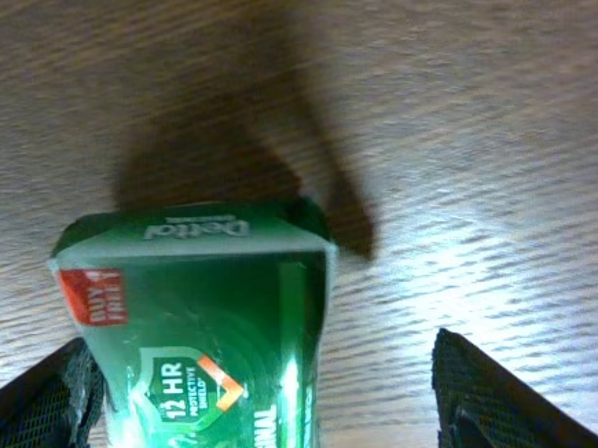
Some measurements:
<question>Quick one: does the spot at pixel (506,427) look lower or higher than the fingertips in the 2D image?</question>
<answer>lower</answer>
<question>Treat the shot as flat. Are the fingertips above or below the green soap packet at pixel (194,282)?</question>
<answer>below</answer>
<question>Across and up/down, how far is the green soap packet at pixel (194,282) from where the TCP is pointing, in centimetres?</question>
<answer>left 0.9 centimeters and up 2.3 centimeters</answer>
